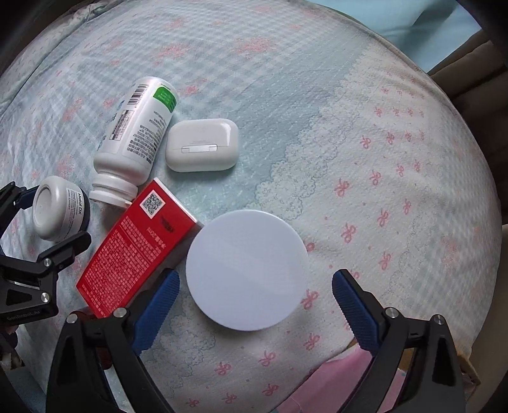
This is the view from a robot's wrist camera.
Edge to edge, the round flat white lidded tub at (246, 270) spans 6.8 centimeters.
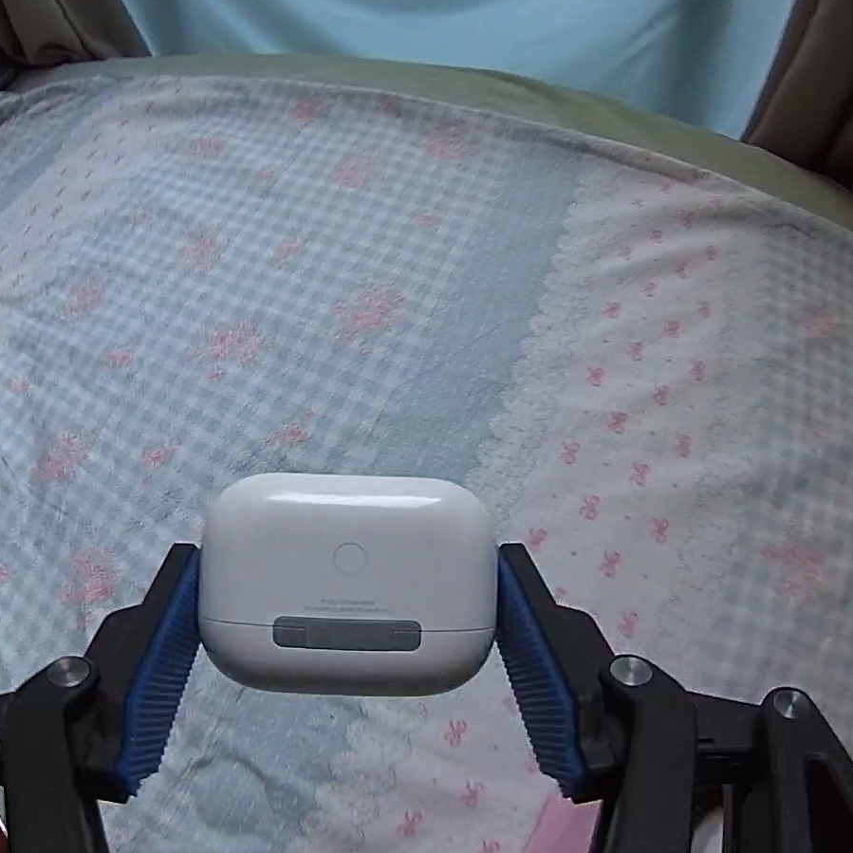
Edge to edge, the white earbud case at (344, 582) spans 5.5 centimeters.
